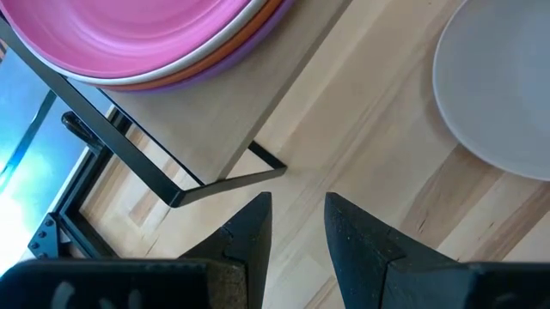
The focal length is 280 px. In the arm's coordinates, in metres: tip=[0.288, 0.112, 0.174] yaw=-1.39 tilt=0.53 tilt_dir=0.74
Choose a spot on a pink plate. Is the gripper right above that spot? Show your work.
Pink plate: pixel (109, 39)
Going straight down, the gripper lands at: (341, 191)
Error right in the image: about -0.100 m
Error up in the image: about 0.082 m
Image right, in the arm's axes = (cos(yaw), sin(yaw)) = (cos(-1.39), sin(-1.39)) = (0.180, -0.984)
Image up, in the arm's axes = (-sin(yaw), cos(yaw)) = (0.984, 0.180)
Move = error right * image right + error up * image up = -0.100 * (0.180, -0.984) + 0.082 * (0.984, 0.180) = (0.063, 0.113) m
New position = tip + move = (0.288, 0.112) + (0.063, 0.113) = (0.351, 0.225) m
Distance to move = sqrt(0.063^2 + 0.113^2) = 0.129 m
Lined up (within 0.02 m)? 0.129 >= 0.02, so no
